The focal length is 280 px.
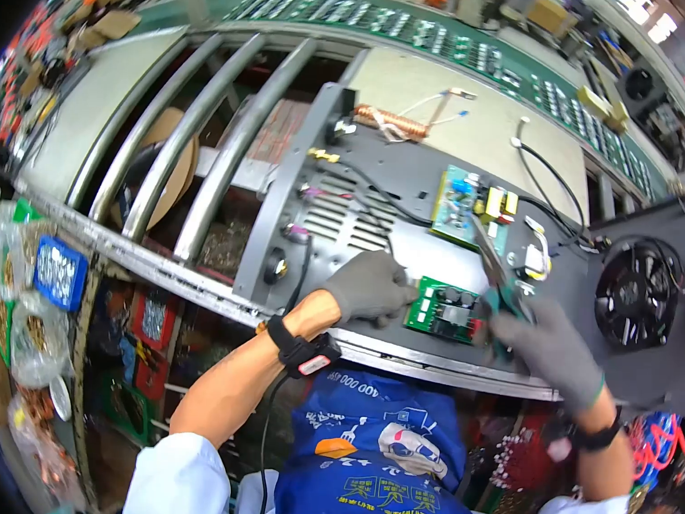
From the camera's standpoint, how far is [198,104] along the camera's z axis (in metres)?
0.476

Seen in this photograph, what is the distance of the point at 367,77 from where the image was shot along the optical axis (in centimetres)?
46.5

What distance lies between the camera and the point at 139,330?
26.07 inches

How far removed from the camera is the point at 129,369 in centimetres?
62.9

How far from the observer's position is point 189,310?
779mm

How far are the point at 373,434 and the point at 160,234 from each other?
1529 millimetres

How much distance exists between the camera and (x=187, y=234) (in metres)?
0.419

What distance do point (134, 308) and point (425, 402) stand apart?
0.824 metres

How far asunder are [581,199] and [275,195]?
63.5 cm

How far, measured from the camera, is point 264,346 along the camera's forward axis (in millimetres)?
274

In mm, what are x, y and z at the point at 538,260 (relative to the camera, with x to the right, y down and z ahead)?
(301, 2, 352)

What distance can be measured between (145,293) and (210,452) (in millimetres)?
651

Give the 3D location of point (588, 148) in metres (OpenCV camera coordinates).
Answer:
(0.671, -0.318, 0.497)

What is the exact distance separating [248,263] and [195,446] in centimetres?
22.2

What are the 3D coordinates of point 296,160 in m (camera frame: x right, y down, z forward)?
(-0.059, -0.119, 0.325)

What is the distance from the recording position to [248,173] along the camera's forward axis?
2.227 feet

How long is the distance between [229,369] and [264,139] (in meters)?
0.854

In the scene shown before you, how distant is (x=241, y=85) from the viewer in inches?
54.34
